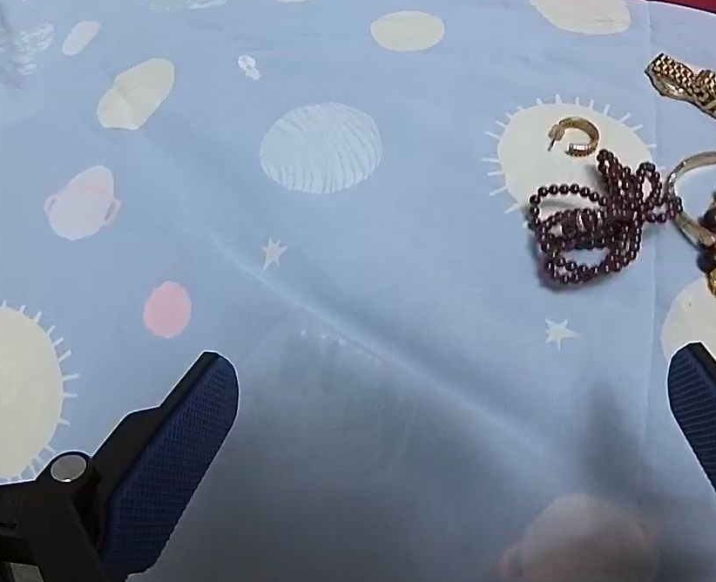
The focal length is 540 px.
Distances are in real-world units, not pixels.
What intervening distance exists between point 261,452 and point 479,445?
60 millimetres

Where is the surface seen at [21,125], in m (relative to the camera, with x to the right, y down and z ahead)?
(-0.181, -0.075, 0.233)

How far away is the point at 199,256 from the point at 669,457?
0.16 metres

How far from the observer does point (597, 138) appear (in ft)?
0.59

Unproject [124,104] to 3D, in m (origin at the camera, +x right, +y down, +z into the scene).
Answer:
(-0.113, -0.082, 0.226)

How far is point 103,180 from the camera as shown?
0.20 meters

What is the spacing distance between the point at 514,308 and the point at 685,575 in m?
0.10

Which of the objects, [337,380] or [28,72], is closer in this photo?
[337,380]

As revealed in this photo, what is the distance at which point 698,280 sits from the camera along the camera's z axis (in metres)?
0.15

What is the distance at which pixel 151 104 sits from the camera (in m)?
0.22

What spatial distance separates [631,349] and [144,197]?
0.593 feet

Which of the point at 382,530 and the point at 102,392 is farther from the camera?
the point at 102,392

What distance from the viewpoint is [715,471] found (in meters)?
0.08

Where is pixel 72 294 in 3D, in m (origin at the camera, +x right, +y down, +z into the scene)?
(-0.106, 0.006, 0.180)

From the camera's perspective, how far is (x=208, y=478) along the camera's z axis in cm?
14.6

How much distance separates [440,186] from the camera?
0.18 metres

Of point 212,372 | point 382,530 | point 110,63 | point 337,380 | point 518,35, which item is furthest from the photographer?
point 110,63

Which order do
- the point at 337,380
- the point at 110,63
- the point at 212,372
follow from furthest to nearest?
the point at 110,63 > the point at 337,380 > the point at 212,372

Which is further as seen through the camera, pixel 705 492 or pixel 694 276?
pixel 694 276

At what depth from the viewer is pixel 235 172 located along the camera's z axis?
0.20 metres

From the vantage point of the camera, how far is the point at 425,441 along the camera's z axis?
143 millimetres

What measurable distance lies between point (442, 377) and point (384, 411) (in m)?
0.02

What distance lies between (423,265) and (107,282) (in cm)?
11.3
